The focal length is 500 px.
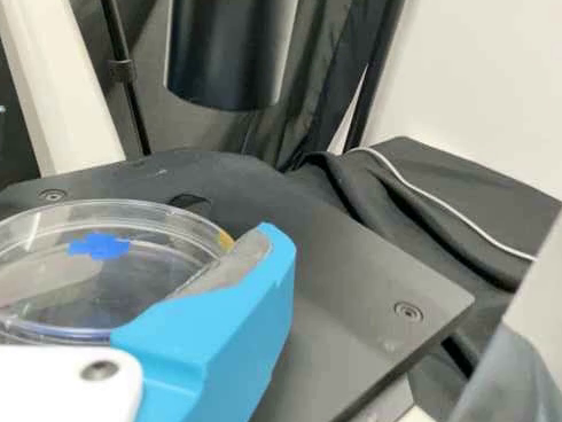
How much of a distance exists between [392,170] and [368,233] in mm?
496

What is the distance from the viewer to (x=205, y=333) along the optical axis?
7.9cm

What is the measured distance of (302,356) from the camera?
19.2cm

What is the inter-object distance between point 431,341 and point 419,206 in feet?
1.512

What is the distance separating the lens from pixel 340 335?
0.203 m

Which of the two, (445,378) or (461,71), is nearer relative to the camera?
(445,378)

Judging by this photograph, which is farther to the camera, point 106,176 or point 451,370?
point 451,370

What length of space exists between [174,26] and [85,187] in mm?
115

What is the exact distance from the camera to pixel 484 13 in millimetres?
795

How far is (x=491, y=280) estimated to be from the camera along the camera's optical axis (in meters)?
0.562

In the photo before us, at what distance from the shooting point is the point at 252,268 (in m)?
0.102

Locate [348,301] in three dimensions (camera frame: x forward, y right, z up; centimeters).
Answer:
(22.1, 2.9, -3.9)

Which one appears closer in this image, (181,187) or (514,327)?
(514,327)

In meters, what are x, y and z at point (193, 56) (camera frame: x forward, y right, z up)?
(0.169, -0.030, 0.053)

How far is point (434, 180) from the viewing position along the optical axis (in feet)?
2.465

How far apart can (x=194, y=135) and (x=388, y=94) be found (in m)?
0.368

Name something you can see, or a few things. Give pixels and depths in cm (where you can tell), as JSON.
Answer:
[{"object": "clear round petri dish", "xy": [62, 303]}, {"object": "flat black microscope stage", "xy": [348, 310], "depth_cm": 21.6}]

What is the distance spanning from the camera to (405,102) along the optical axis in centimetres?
91.3
